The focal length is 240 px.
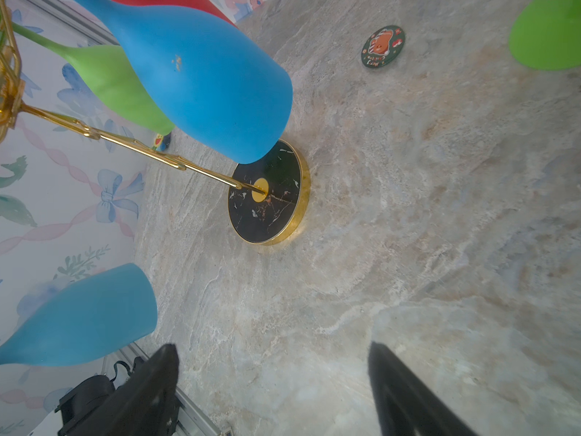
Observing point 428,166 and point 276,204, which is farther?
point 276,204

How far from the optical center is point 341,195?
1.030 ft

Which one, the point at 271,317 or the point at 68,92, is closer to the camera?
the point at 271,317

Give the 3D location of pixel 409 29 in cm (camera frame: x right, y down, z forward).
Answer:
(13.6, -20.5, 29.4)

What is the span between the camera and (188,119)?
0.158 metres

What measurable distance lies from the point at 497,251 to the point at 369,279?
11.2 centimetres

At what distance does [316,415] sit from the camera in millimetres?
290

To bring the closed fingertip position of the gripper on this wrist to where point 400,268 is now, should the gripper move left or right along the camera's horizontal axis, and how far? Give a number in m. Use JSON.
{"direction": "right", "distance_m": 0.122}

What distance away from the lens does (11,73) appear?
0.490ft

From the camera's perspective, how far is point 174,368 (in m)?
0.088

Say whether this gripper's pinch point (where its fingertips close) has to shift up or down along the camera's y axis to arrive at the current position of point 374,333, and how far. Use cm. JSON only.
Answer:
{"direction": "down", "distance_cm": 6.5}

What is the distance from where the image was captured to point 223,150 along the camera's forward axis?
19.1 cm

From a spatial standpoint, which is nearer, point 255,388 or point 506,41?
point 506,41

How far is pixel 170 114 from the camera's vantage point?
15.9 cm

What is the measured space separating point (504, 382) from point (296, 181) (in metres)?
0.267

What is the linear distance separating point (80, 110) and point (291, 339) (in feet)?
2.471

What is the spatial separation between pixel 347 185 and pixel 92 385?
0.539 metres

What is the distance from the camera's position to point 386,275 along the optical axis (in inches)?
10.62

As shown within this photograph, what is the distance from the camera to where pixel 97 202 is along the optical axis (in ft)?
2.112

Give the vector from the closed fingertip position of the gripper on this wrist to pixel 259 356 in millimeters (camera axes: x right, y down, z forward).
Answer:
(-38, 138, 258)

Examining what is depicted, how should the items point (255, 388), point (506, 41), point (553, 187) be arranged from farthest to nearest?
point (255, 388) → point (506, 41) → point (553, 187)

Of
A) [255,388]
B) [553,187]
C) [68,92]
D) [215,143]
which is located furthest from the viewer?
[68,92]

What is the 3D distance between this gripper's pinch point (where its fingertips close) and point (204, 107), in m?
0.139

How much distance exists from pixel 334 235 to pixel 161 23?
0.252m

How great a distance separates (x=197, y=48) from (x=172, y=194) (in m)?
0.500

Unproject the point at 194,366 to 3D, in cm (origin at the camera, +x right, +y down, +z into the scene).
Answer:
(-17.6, 25.3, 43.2)

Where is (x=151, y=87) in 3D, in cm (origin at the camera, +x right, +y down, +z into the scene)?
(-8.8, -7.7, 14.7)
